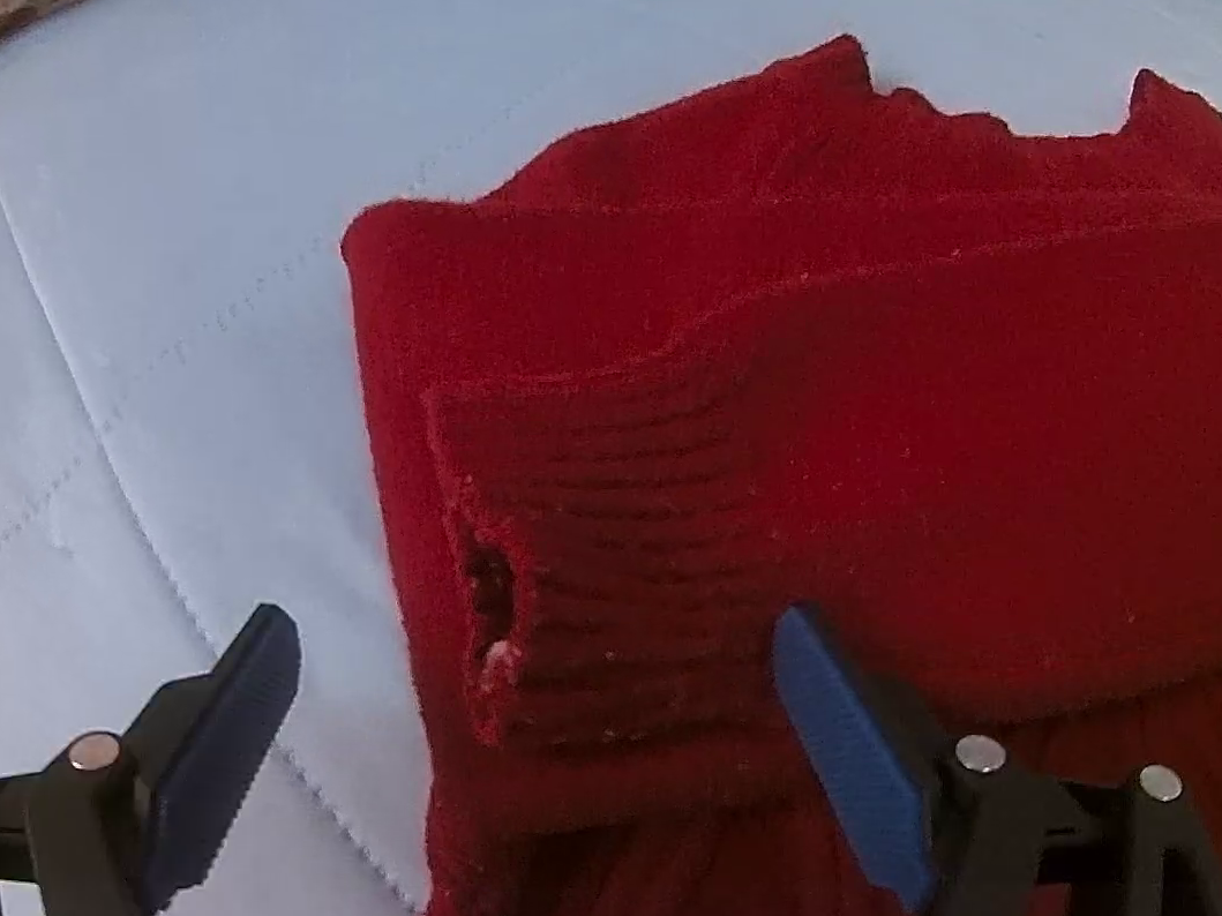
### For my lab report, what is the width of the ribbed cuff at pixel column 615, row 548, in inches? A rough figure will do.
about 2 inches

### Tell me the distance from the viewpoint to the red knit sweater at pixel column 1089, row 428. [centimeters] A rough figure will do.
about 12 centimeters

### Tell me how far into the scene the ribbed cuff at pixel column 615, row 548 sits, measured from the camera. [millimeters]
about 120 millimeters

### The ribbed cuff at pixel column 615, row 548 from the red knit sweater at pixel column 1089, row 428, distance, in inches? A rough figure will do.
about 4 inches

